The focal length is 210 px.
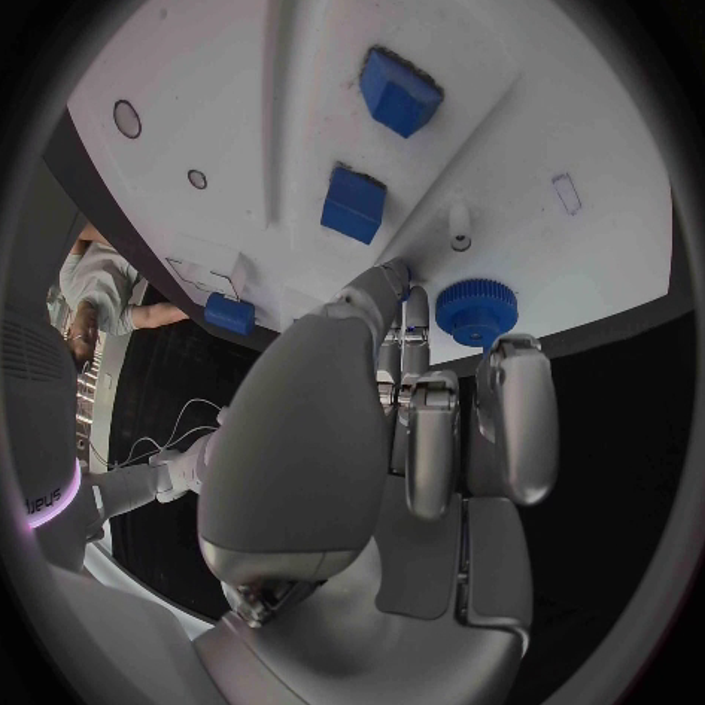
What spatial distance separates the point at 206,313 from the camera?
208mm

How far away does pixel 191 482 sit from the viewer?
0.977 ft

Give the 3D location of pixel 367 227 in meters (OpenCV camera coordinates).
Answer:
(0.005, -0.037, 0.069)

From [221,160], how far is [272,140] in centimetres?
2.6

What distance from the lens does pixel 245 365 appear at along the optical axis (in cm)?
117.9

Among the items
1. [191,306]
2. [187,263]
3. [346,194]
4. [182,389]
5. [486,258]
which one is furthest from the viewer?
[182,389]

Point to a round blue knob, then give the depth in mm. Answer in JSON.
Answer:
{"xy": [477, 310], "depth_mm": 114}

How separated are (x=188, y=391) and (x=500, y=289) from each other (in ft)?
4.52

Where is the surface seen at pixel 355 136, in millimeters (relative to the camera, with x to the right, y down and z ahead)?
(1, -59, 54)

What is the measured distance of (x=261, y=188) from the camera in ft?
0.26

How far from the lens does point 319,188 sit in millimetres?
76

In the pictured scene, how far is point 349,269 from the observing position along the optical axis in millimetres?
125

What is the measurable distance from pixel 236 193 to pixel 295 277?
82 millimetres

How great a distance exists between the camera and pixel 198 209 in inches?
3.55

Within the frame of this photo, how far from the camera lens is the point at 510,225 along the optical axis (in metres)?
0.07

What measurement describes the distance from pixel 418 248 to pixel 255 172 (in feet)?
0.29

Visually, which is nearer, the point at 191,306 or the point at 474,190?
the point at 474,190

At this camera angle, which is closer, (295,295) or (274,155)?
(274,155)
